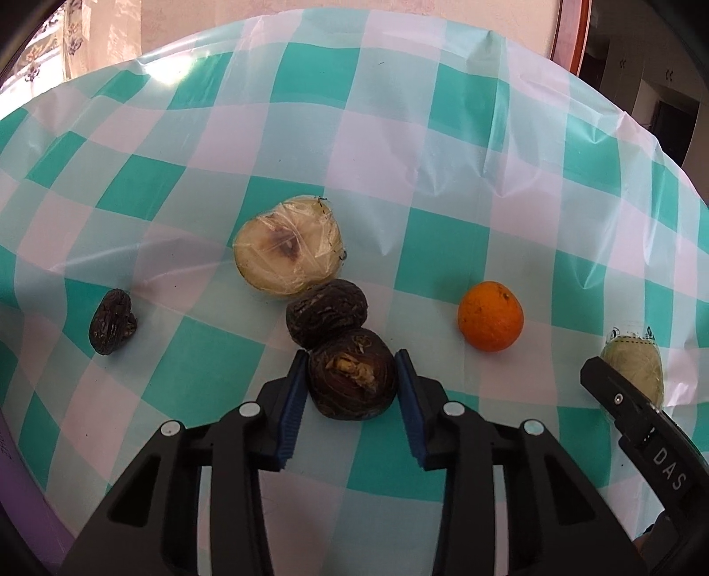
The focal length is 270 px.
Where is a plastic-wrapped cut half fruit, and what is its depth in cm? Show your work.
Position in the image: (286, 247)
Opposite edges: (239, 273), (338, 226)
Apparent size = √((338 − 239)² + (273 − 226)²) = 110 px
Actual size ≈ 6.1 cm
Distance from the camera = focal length × actual size / apparent size = 270 × 6.1 / 110 = 15.0 cm
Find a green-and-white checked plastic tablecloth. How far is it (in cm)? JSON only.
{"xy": [398, 155], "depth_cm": 16.2}
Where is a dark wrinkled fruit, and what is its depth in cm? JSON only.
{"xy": [352, 377], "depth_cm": 10.3}
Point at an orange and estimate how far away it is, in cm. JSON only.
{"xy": [491, 315], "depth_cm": 12.6}
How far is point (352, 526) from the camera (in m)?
0.084
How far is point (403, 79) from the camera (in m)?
0.144
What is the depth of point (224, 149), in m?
0.168
